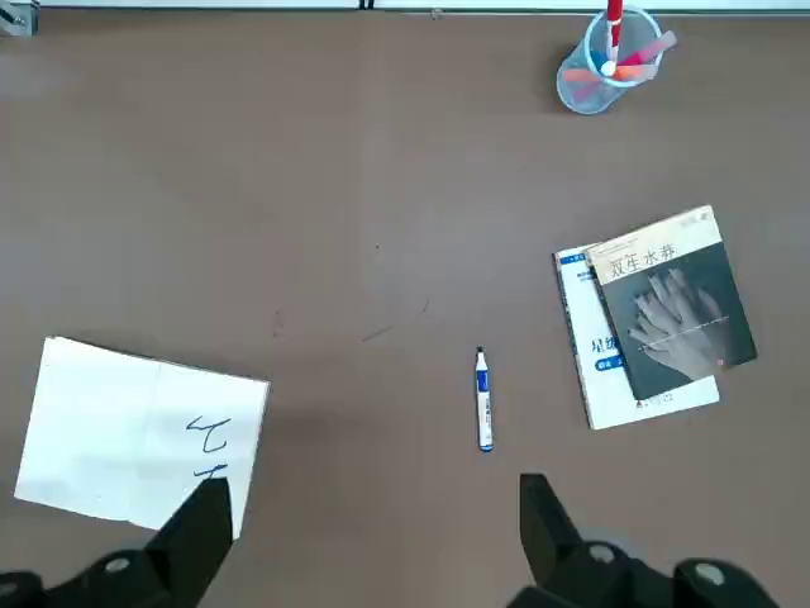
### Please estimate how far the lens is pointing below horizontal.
88°.

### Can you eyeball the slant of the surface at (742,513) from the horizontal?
0°.

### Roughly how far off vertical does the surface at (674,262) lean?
87°.

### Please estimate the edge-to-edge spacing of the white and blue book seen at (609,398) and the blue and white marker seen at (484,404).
11 cm.

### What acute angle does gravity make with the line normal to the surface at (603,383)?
2°.

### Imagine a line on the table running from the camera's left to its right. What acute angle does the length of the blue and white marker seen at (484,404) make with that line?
88°.

